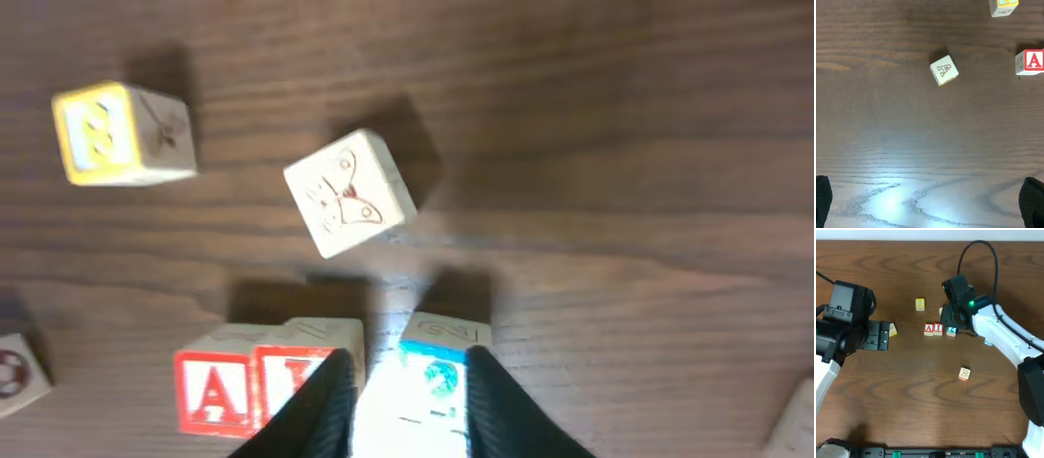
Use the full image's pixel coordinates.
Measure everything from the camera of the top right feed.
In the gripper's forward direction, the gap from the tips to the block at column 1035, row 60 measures 8.5 inches.
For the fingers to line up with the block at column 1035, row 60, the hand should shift 6.1 inches right.
